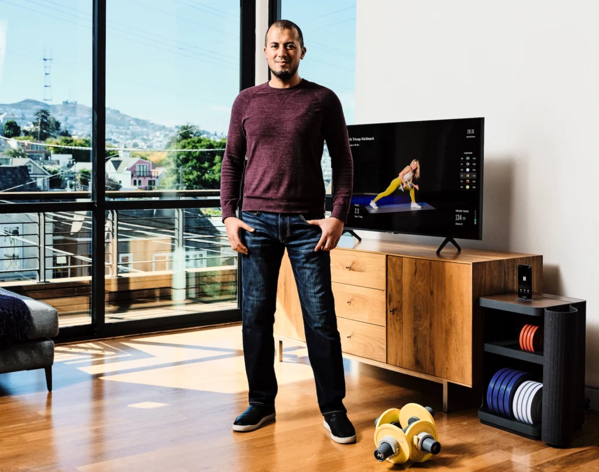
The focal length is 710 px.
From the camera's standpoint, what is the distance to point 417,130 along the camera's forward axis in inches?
129

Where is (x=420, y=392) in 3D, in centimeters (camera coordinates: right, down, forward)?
(55, 71, 323)

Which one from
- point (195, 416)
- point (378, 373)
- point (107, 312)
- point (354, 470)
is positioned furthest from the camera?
point (107, 312)

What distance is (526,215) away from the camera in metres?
3.23

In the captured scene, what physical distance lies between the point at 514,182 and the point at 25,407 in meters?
2.35

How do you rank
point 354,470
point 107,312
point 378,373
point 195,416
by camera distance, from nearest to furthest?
point 354,470, point 195,416, point 378,373, point 107,312

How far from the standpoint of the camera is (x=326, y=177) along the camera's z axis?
15.0 feet

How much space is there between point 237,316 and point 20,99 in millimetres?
1955

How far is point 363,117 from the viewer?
4023 mm

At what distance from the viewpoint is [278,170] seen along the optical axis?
255 cm

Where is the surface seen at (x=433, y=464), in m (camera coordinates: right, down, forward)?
(0.45, 0.76, 2.37)

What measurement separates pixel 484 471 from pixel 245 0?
3579mm

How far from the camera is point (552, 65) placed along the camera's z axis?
3.08m

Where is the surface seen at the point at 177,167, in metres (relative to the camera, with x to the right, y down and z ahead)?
(-0.80, -0.45, 4.62)

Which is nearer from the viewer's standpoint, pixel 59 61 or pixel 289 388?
pixel 289 388

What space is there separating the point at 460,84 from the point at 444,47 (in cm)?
22

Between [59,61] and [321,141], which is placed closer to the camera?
[321,141]

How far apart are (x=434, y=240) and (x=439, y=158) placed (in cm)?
61

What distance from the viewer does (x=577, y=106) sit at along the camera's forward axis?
2988 millimetres

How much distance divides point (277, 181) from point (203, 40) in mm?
2458

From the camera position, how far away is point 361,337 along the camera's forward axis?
10.8 feet

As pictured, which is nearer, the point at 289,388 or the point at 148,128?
the point at 289,388

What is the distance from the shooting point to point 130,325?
4414 millimetres
